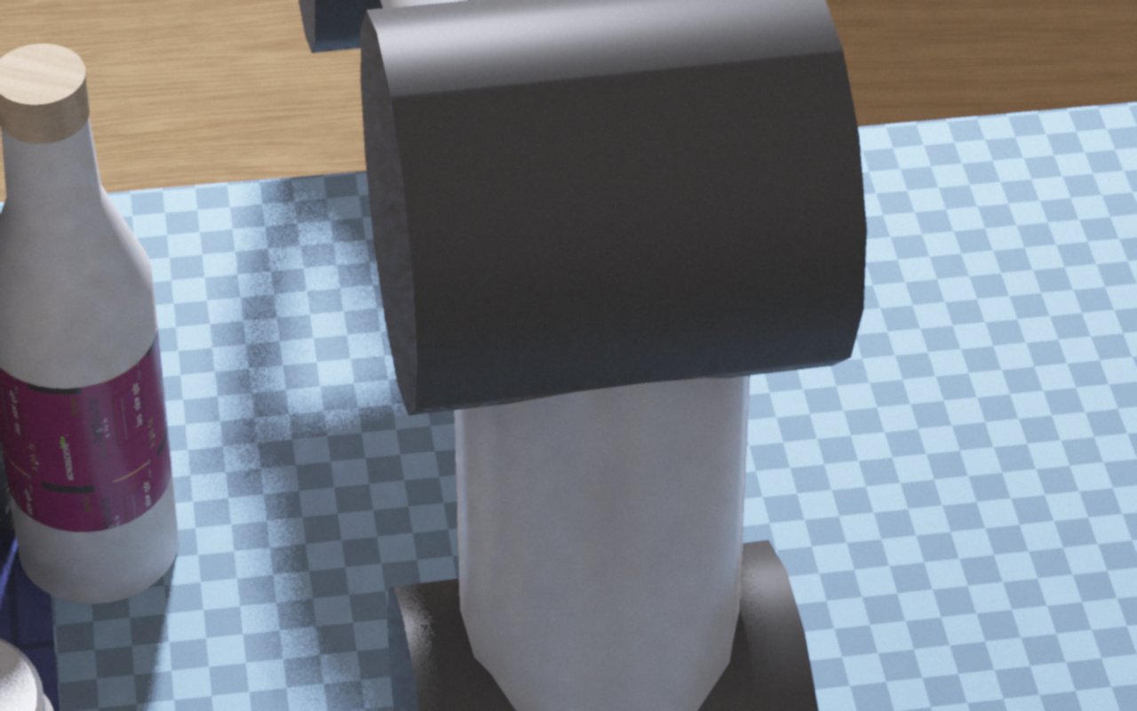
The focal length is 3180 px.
Distance, point (576, 432) to the bottle at pixel (76, 351), in centimeters?
Answer:
29.2
What is the true 3D distance from point (156, 401) to point (157, 281), in centimeters?
Answer:
17.4
please estimate depth for the bottle at pixel (76, 351)
I need it in centimeters.
Answer:
107.9
